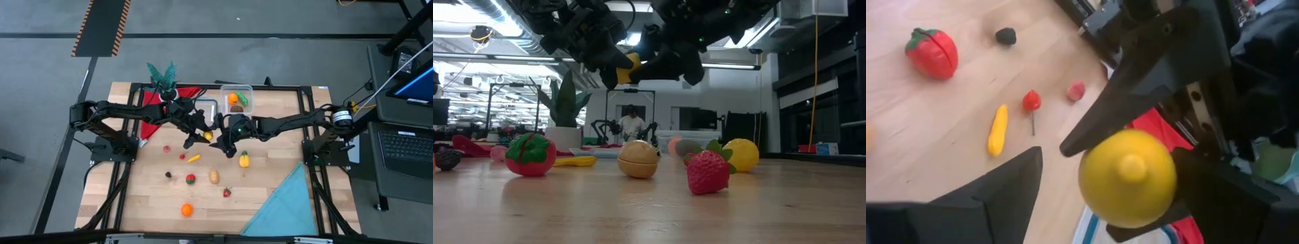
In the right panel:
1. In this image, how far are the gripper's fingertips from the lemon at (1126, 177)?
roughly 0.025m
